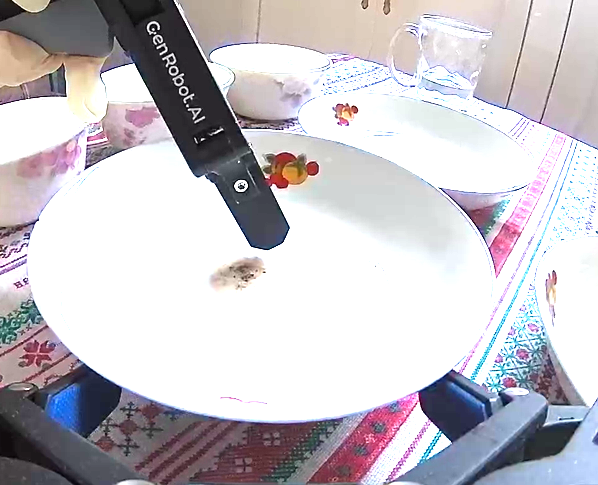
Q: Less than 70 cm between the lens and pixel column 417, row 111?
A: Yes.
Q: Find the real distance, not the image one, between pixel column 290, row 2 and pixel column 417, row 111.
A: The vector from pixel column 290, row 2 to pixel column 417, row 111 has a length of 94.4 cm.
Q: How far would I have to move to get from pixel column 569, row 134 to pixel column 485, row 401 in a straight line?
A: The 3D distance between pixel column 569, row 134 and pixel column 485, row 401 comes to 99.6 cm.
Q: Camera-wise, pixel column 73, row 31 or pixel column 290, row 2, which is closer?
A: Measured from the camera, the closer of pixel column 73, row 31 and pixel column 290, row 2 is pixel column 73, row 31.
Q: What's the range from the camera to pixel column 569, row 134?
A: Along the camera's viewing axis, pixel column 569, row 134 is 87.2 cm out.
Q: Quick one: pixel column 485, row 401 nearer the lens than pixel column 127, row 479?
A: No.
